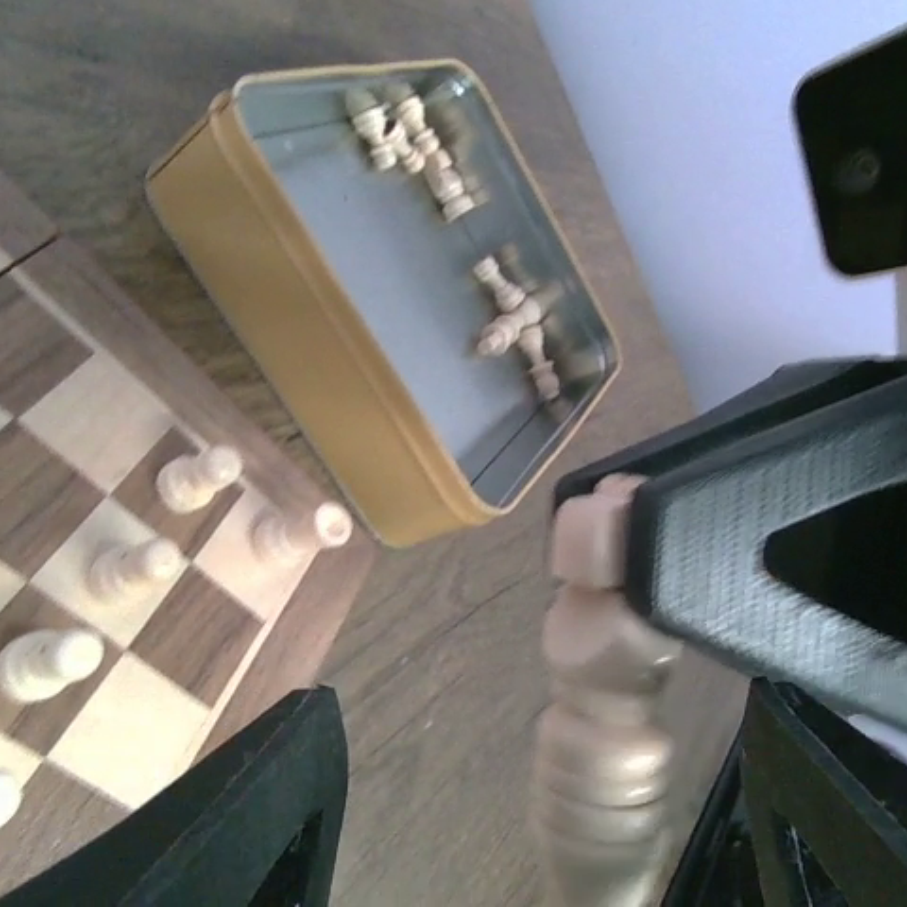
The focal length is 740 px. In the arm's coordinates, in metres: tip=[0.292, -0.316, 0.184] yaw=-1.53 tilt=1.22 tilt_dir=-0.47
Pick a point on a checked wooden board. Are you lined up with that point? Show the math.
Checked wooden board: at (65, 401)
Where the gripper would land, going straight down: (545, 729)
Offset right in the picture ≈ -0.027 m
Offset up in the picture ≈ 0.098 m
Picture right, in the arm's axes = (cos(yaw), sin(yaw)) = (cos(-1.53), sin(-1.53)) = (0.041, -0.999)
Picture up, in the arm's axes = (-sin(yaw), cos(yaw)) = (0.999, 0.041)
Move = offset right × picture right + offset up × picture up = -0.027 × (0.041, -0.999) + 0.098 × (0.999, 0.041) = (0.097, 0.031) m
New position = tip + move = (0.292, -0.316) + (0.097, 0.031) = (0.389, -0.285) m
Distance to move = √(0.097² + 0.031²) = 0.102 m
Lined up (within 0.02 m)? 0.102 ≥ 0.02, so no
